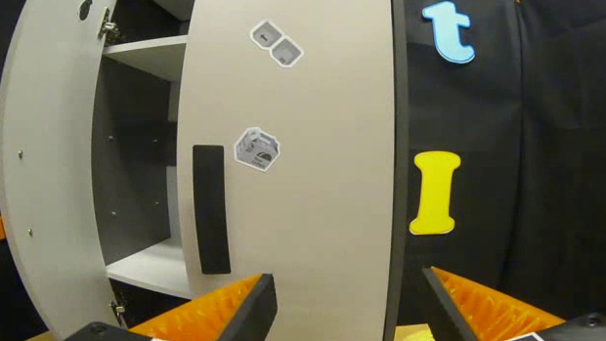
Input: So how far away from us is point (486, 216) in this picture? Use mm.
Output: 988 millimetres
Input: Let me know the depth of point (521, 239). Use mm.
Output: 935 millimetres
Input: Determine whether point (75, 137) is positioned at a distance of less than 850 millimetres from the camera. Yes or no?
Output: Yes
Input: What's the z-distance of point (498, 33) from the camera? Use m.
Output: 0.926 metres
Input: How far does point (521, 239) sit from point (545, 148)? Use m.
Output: 0.398 metres
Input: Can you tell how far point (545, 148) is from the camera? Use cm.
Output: 84.2 centimetres
